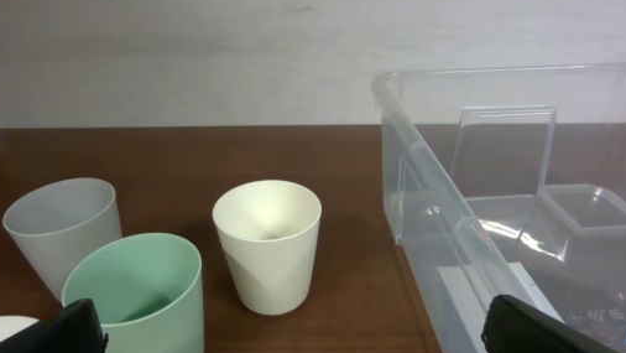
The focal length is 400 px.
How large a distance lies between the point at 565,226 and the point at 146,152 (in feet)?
1.702

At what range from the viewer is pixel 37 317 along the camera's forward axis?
31.2 cm

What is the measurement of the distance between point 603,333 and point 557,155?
0.198 meters

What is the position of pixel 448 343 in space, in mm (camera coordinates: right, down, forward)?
(94, 116, 280)

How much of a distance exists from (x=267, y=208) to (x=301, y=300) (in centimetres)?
7.7

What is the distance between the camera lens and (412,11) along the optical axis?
55.0 centimetres

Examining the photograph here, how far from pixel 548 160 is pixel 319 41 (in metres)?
0.329

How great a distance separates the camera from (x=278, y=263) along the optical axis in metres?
0.272

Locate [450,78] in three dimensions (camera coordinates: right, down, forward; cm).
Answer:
(13.1, -9.3, 38.7)

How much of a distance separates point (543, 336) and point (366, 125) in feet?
1.857

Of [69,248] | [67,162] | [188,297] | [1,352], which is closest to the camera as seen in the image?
[1,352]

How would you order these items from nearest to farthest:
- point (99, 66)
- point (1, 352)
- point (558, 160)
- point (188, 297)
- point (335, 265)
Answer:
point (1, 352), point (188, 297), point (335, 265), point (558, 160), point (99, 66)

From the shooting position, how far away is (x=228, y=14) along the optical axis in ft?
1.833

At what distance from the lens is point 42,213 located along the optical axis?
1.041 ft

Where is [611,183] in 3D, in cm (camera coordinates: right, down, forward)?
(31.8, 0.8, 43.5)

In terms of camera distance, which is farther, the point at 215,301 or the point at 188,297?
the point at 215,301

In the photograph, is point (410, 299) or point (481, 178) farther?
point (481, 178)

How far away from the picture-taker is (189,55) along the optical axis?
0.588 metres

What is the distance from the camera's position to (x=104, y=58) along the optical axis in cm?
59.5

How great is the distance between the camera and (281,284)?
11.29 inches

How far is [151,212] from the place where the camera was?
1.438ft

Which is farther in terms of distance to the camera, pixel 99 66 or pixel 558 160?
pixel 99 66

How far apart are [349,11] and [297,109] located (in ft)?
0.527
